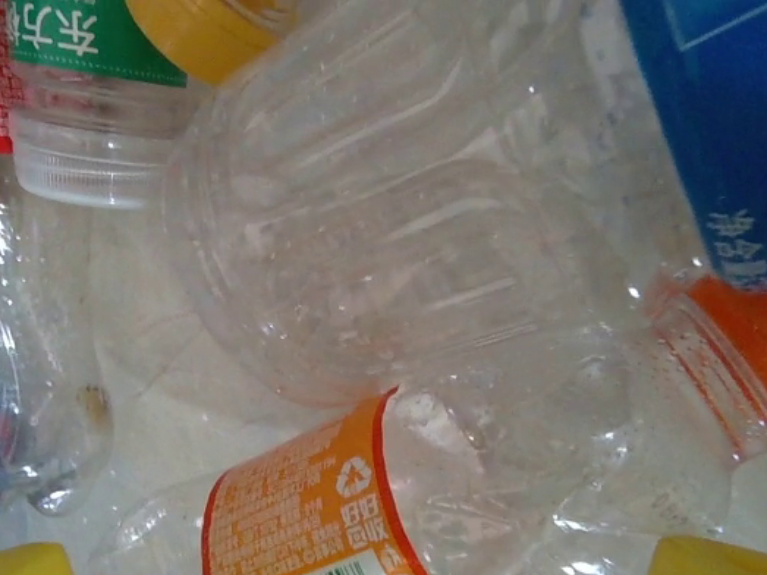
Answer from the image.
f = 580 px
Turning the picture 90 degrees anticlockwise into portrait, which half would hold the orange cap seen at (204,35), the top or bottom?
bottom
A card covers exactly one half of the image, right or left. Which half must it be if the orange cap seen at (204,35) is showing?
right
